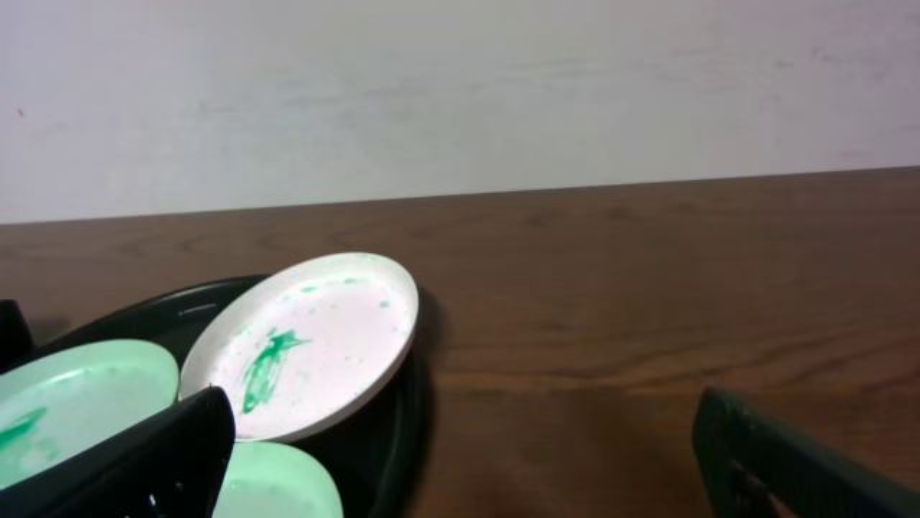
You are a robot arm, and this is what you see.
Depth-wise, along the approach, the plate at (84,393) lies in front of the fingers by 20 centimetres.
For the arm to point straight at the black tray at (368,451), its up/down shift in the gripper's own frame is 16 centimetres down.
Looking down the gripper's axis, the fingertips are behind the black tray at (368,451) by 14 centimetres.
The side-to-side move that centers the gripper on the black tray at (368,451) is 5 centimetres to the left.
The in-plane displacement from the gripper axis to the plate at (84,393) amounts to 28 centimetres to the left and 17 centimetres down.
